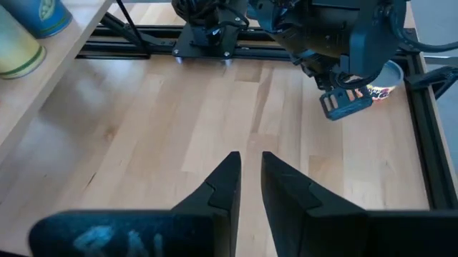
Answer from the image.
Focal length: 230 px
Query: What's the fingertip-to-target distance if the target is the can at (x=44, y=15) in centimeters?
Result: 38 cm
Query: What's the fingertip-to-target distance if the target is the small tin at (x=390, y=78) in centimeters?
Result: 36 cm
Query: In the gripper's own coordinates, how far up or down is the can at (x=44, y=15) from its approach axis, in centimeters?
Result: 9 cm up
